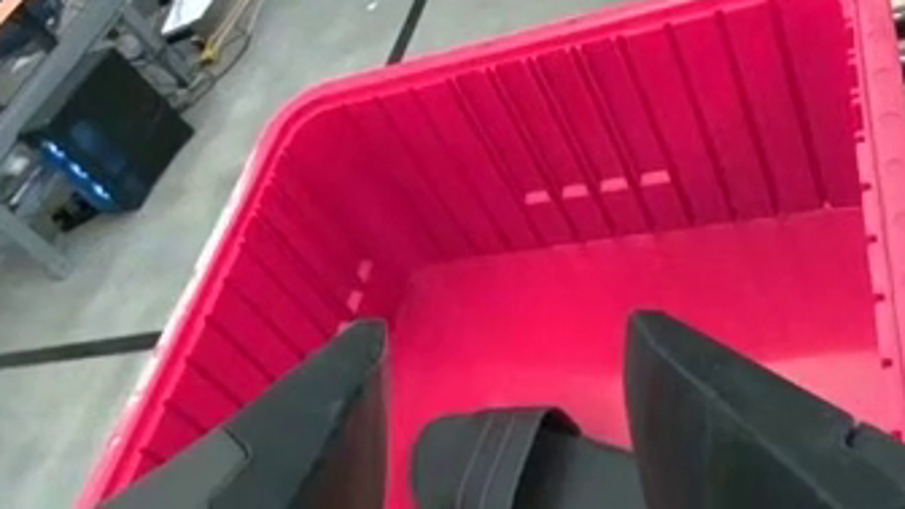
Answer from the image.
Operator: Is the gripper going to be short of the slide at (x=550, y=494) even after moving 10 cm in the direction it points? Answer yes or no. If it isn't there, say 'not visible'.
Robot: Yes
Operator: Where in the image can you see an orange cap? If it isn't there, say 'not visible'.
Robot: not visible
